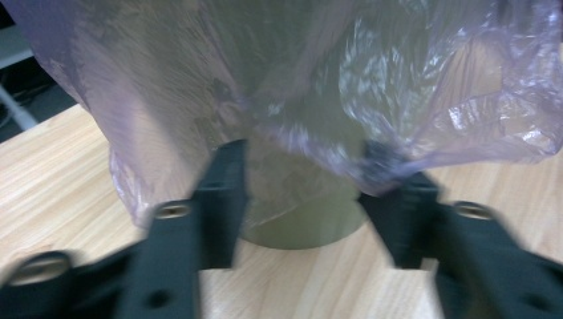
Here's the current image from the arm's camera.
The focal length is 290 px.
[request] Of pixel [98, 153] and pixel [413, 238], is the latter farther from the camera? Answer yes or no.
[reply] No
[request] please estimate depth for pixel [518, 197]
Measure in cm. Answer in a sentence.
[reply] That's 22.3 centimeters.
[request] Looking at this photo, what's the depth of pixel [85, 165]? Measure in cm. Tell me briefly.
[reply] Around 28.3 centimeters.
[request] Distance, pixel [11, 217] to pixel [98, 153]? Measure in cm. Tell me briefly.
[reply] 8.6 centimeters
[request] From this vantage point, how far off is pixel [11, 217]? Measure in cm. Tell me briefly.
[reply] Around 24.5 centimeters.
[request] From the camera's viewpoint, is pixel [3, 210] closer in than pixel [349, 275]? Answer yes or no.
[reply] No
